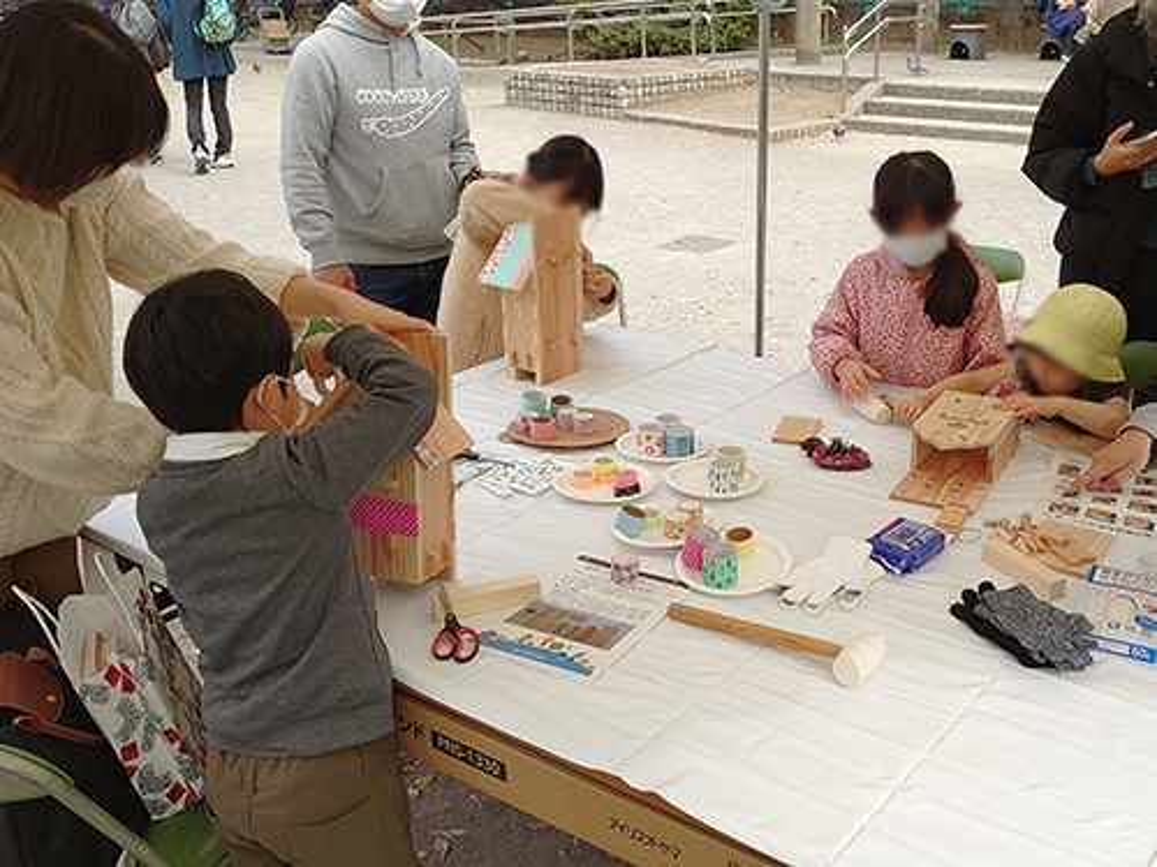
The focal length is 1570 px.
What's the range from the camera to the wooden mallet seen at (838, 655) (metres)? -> 2.205 metres from the camera.
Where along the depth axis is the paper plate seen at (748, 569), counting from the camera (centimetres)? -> 245.8 centimetres or so.
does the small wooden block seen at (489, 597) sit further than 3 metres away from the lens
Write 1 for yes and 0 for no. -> 0
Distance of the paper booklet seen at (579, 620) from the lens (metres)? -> Around 2.346 metres.
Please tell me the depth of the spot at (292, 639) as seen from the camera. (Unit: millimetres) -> 2157 millimetres or so.
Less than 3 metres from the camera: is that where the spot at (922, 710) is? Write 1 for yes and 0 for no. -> 1
